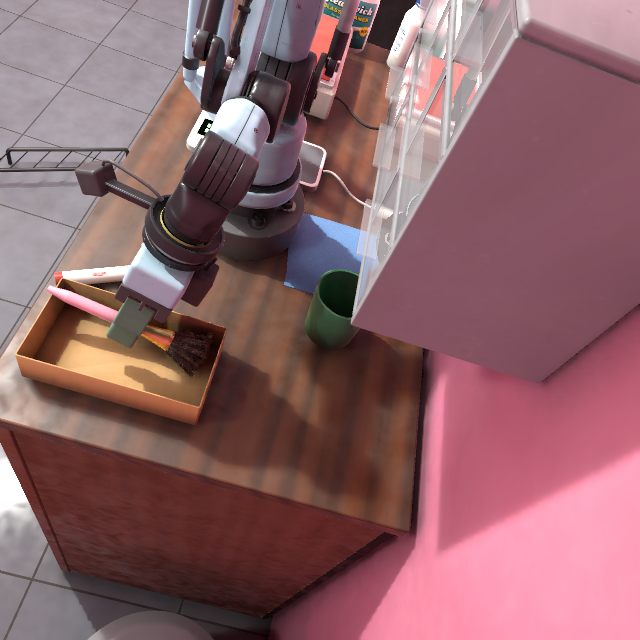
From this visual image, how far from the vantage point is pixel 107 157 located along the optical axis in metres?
1.823

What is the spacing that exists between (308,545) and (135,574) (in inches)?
20.38

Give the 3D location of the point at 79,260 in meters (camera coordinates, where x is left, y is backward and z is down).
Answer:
(0.281, -0.653, -0.070)

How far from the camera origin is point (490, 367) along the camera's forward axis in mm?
438

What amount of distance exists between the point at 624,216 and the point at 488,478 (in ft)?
0.858

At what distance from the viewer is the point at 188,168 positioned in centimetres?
42.3

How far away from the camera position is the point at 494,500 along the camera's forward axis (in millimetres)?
460

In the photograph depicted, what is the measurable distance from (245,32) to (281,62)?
0.294 feet

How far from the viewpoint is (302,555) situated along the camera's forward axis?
0.752 meters

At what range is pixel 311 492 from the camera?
1.881 feet

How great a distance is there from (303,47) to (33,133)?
157.2cm

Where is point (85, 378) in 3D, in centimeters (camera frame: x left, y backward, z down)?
(22.6, -53.7, 5.6)

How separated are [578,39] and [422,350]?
0.504m

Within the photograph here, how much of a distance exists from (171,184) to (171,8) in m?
2.068

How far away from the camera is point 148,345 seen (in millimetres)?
614

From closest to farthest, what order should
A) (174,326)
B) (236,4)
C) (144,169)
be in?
(174,326) → (144,169) → (236,4)

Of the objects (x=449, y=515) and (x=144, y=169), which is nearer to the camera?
(x=449, y=515)

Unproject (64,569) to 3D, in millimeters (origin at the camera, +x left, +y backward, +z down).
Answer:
(518, -1131, 506)

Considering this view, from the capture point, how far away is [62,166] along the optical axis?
174.9 centimetres

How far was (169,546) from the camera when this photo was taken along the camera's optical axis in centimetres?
83.9

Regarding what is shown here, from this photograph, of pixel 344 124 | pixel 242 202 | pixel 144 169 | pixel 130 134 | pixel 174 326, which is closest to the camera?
pixel 174 326

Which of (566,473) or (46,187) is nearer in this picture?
(566,473)

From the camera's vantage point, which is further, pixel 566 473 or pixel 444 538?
pixel 444 538
